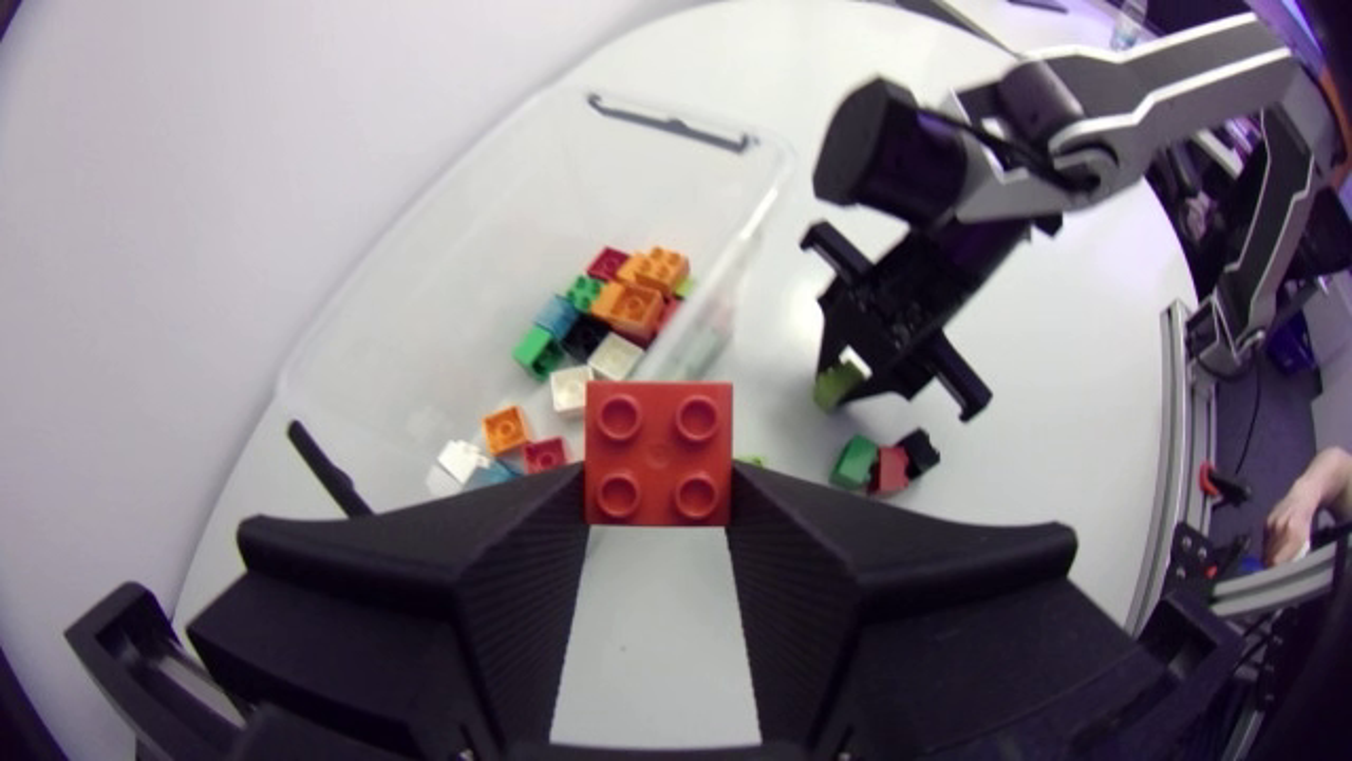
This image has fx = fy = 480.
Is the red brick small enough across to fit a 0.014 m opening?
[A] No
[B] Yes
[A]

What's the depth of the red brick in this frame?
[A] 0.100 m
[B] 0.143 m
[A]

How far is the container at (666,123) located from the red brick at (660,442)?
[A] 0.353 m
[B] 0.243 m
[B]

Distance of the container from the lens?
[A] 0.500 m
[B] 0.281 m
[B]

